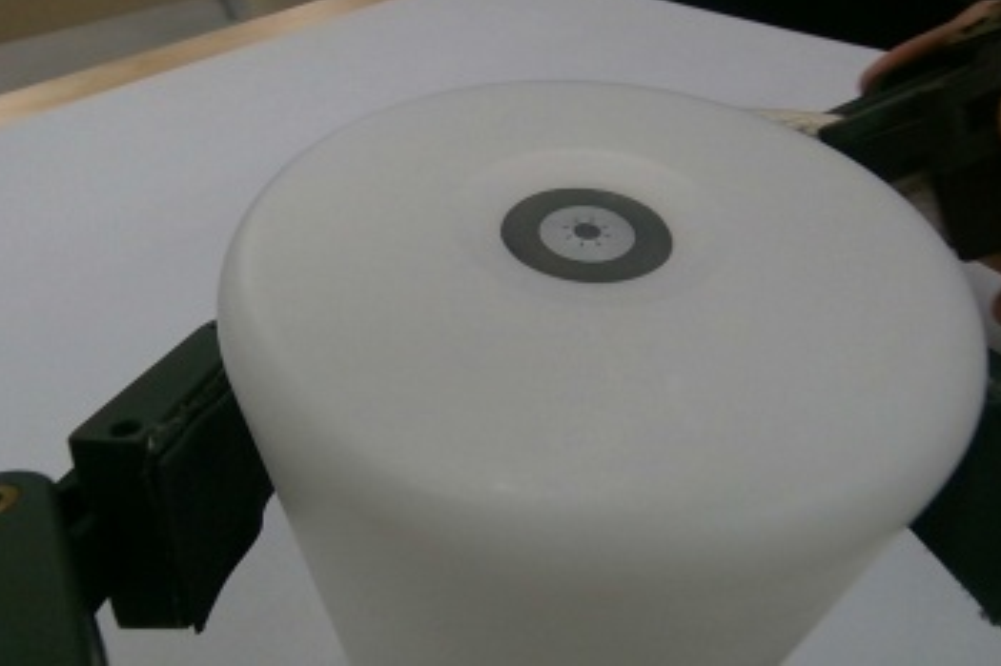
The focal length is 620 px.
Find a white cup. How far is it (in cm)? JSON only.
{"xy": [593, 410], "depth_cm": 5.0}
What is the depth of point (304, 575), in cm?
16.8
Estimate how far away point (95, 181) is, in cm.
29.8
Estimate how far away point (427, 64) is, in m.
0.402
